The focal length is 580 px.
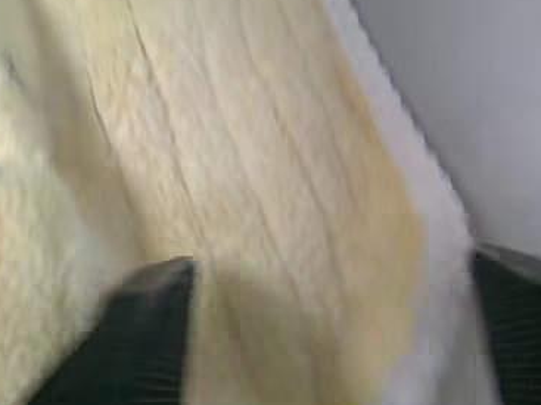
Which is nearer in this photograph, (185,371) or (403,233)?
(185,371)

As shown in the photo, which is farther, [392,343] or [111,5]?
[111,5]

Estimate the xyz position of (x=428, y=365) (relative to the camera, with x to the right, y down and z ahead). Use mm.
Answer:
(28, 29, 100)

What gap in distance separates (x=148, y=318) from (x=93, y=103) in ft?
0.225

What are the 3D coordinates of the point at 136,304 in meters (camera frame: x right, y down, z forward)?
(-0.018, 0.014, 0.077)

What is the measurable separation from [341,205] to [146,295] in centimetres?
5.0

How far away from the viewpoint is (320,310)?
107mm

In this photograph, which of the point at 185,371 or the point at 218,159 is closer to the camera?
the point at 185,371

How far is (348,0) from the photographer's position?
15.3 centimetres

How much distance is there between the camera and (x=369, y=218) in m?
0.115

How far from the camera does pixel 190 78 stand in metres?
0.127

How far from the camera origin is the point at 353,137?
12.6 cm

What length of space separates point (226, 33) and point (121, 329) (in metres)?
0.085

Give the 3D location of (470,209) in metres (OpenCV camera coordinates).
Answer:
(0.044, 0.002, 0.126)

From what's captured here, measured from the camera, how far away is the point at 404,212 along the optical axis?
0.117 metres

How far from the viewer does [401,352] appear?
10.1cm

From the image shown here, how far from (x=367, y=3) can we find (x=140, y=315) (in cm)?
11.2

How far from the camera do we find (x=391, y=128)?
0.436ft

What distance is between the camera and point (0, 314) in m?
0.091

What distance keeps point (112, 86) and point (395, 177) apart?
0.214ft

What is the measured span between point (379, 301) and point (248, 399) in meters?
0.030
